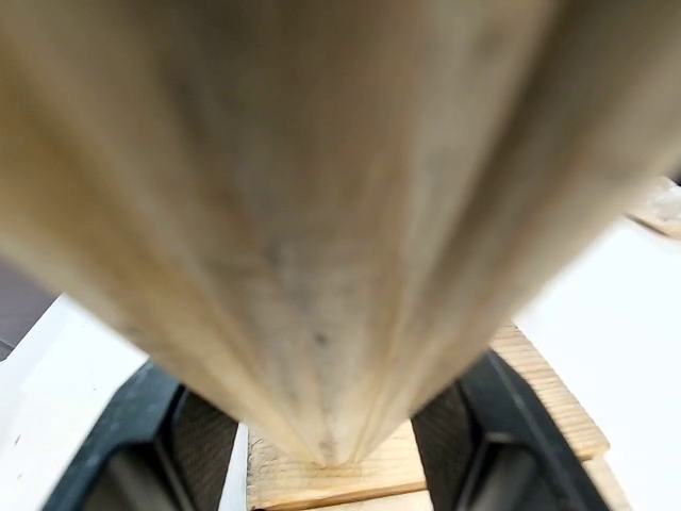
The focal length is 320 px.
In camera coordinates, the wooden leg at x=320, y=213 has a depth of 44 millimeters.
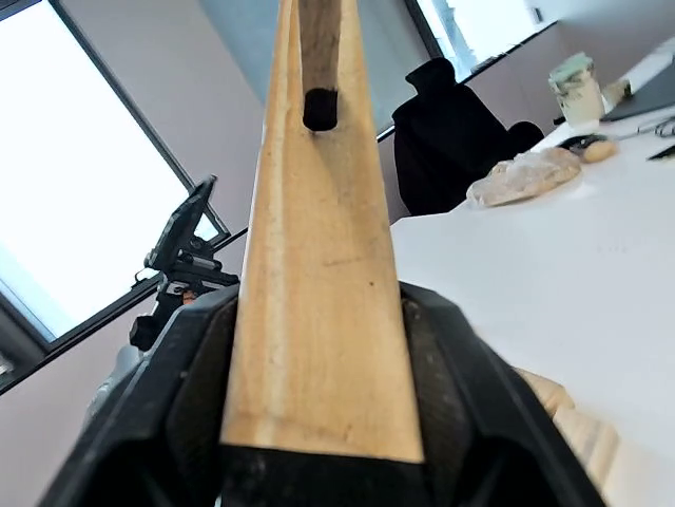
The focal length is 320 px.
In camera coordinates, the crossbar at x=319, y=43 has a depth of 80 millimeters.
